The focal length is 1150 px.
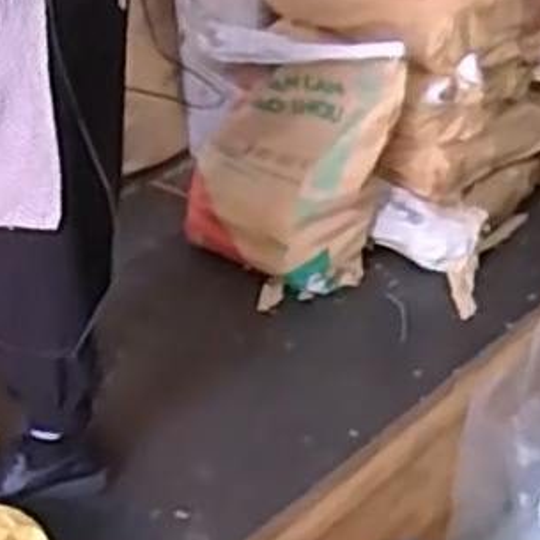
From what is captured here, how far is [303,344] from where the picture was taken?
2183mm

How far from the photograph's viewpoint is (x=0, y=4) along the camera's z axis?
54.90 inches

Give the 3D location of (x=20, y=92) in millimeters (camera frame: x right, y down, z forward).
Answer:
(-315, -223, 1452)

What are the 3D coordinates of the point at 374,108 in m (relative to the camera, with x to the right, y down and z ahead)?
(0.194, -0.301, 2.221)

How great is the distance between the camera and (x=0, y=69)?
1.440 m

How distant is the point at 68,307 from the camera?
5.253ft

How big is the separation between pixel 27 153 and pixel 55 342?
0.281 m

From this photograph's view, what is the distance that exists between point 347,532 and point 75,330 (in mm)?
1169

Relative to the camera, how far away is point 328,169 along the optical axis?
88.76 inches

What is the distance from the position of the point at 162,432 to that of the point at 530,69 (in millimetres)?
1095

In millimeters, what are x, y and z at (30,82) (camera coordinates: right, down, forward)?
(-300, -235, 1446)

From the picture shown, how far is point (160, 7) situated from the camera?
2751 millimetres

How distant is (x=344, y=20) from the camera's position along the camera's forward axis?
2.418 metres

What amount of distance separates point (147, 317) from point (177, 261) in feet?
0.681

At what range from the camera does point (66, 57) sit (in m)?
1.450

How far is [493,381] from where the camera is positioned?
54.9 centimetres

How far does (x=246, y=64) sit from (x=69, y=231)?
2.928ft
